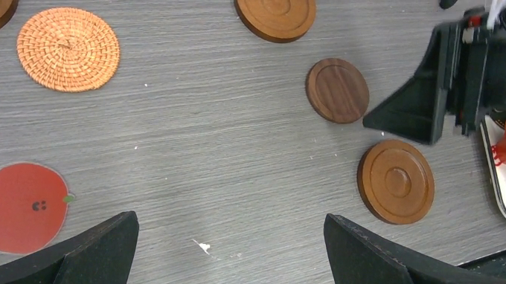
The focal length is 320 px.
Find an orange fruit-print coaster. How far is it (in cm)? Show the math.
Location: (21, 198)
Edges: (0, 251), (38, 164)
Apparent size = √((38 − 0)² + (251 − 164)²) = 95 px
Real size ≈ 8.7 cm
Depth = focal length × real size ÷ apparent size = 320 × 8.7 ÷ 95 = 29.3 cm
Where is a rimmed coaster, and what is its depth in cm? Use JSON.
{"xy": [278, 18], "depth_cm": 40.6}
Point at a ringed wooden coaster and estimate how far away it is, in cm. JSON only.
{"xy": [396, 185], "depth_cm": 40.7}
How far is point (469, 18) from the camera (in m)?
0.243
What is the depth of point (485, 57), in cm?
24.2
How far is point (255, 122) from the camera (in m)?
0.381
